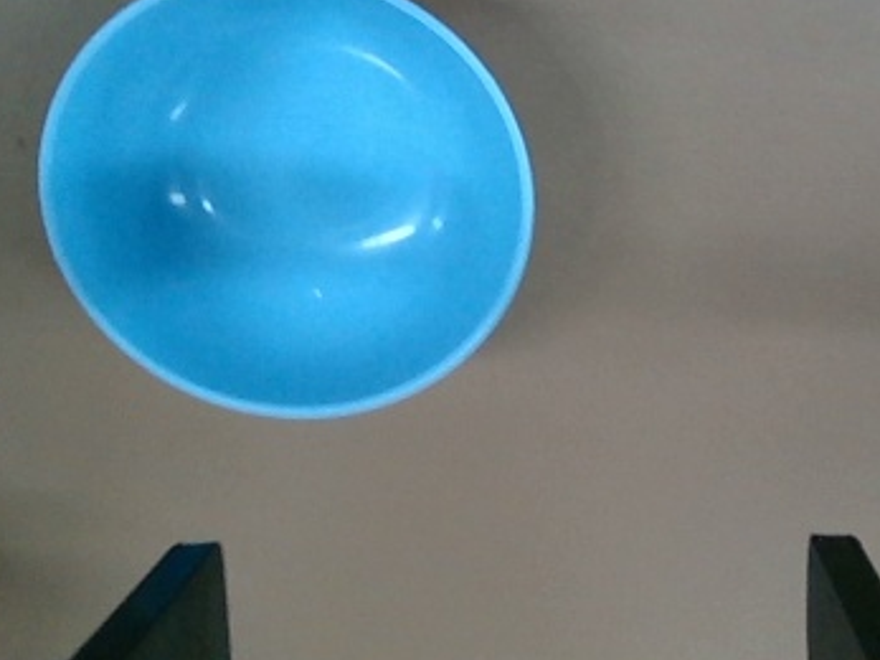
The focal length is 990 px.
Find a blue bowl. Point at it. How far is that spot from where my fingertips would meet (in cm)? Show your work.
Where the fingertips would meet: at (521, 558), depth ≈ 16.4 cm
Blue bowl: at (290, 201), depth ≈ 31.9 cm
Ahead = object depth - fingertip depth = 31.9 - 16.4 = 15.5 cm
Right of the fingertips ≈ -8.5 cm
Down from the fingertips ≈ -5.7 cm
Total distance = sqrt(ahead^2 + right^2 + down^2) = sqrt(15.5^2 + (-8.5)^2 + (-5.7)^2) = 18.6 cm
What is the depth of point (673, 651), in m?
0.41
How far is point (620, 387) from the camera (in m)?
0.36
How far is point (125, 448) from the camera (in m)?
0.35
